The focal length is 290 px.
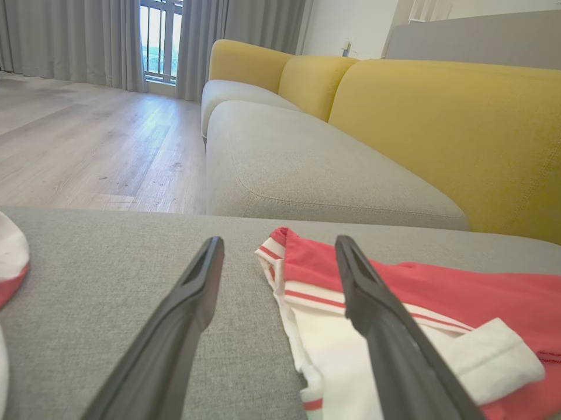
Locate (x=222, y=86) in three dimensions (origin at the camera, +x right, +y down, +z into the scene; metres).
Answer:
(-0.379, -0.819, 1.908)

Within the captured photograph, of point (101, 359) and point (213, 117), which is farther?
point (213, 117)

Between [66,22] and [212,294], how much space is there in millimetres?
3816

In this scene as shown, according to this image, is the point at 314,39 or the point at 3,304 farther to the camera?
the point at 314,39

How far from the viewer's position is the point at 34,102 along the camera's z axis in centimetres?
191.9

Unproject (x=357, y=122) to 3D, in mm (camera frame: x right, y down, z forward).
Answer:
(337, -382, 1258)

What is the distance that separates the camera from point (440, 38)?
1.270m

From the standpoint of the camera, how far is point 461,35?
1.166 meters

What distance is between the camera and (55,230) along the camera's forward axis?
0.237 metres

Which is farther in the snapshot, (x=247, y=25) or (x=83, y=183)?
(x=247, y=25)

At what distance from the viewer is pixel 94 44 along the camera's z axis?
285.2 centimetres

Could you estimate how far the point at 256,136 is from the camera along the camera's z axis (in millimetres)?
767

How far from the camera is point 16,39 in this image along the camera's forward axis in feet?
8.620

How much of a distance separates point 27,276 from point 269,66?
2601 millimetres

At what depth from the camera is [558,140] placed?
55.5 centimetres

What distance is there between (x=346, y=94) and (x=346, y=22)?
1.116m

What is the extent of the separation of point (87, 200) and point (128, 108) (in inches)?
65.12
